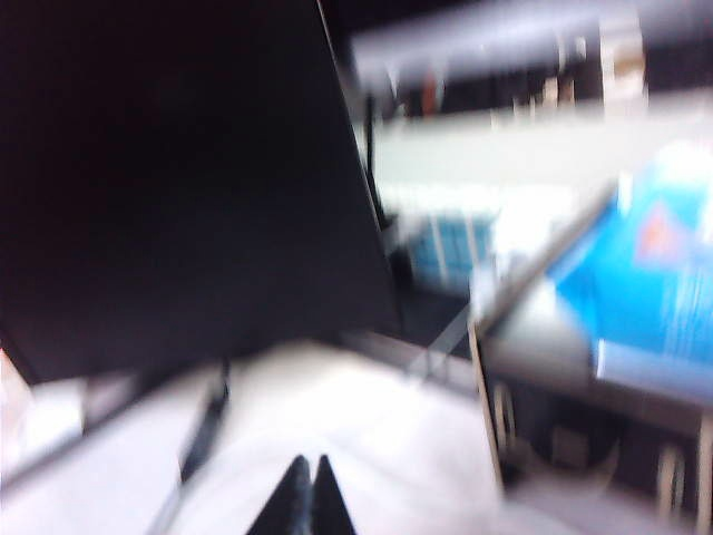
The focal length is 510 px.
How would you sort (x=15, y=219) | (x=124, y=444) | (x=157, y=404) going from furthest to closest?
(x=157, y=404)
(x=124, y=444)
(x=15, y=219)

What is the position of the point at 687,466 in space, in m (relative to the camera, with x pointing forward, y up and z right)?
(0.215, -0.085, 0.138)

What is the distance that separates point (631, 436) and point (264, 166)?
0.896 feet

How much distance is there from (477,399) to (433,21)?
0.270m

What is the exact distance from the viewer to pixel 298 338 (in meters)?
0.430

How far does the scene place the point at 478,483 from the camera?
1.078ft

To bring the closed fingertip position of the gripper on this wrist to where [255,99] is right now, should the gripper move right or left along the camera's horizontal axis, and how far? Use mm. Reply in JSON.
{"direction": "left", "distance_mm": 62}

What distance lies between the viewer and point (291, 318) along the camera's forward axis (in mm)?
419

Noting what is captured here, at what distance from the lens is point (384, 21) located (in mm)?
290

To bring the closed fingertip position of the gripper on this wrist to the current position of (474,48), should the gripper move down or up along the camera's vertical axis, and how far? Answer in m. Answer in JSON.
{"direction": "up", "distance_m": 0.148}

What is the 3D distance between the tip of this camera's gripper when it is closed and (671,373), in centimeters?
17.9

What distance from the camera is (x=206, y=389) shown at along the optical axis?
0.501m

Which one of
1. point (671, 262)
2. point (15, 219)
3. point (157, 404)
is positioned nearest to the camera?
point (671, 262)

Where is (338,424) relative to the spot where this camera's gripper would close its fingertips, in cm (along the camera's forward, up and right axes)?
(31.4, -9.1, -1.1)

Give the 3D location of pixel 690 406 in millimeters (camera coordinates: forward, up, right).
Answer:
(204, -56, 131)

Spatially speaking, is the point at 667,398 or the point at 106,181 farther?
the point at 106,181

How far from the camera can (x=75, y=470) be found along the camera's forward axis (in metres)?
0.441

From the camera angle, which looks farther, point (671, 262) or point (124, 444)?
point (124, 444)

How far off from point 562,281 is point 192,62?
0.265 m

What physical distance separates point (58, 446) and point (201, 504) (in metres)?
0.193

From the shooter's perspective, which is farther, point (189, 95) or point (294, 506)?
point (189, 95)

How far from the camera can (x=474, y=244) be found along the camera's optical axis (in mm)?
509

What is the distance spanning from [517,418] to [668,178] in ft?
0.481

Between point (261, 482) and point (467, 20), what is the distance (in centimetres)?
33.3

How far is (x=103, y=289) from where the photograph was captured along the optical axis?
0.431 meters

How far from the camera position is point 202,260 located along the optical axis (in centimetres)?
40.3

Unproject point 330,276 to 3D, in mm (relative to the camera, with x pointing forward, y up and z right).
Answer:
(394, -9, -25)
